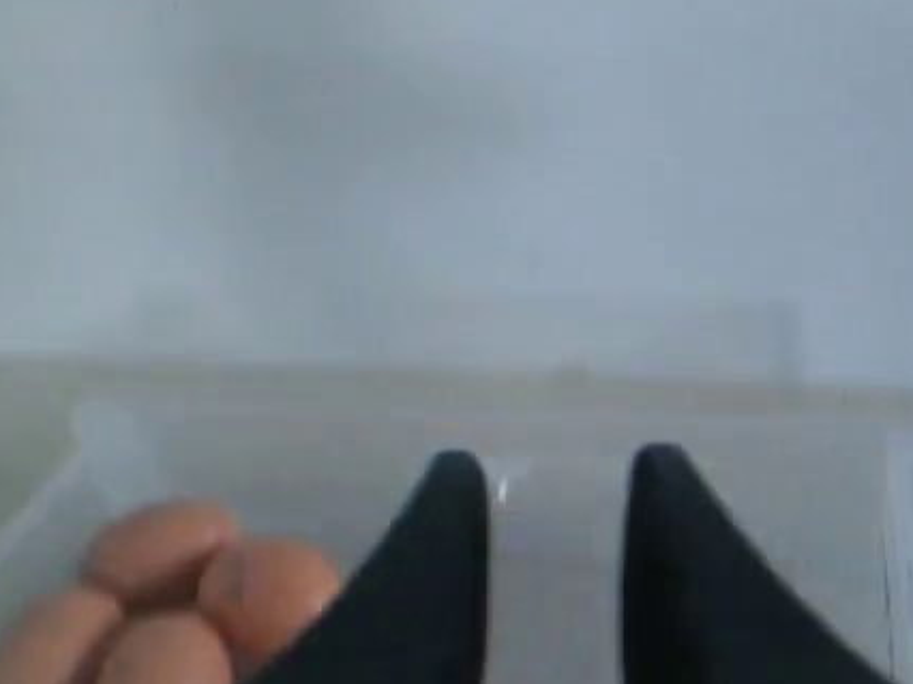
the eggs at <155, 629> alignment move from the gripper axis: 13.0 cm left, 17.0 cm down
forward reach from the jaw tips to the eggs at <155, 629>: 18.4 cm
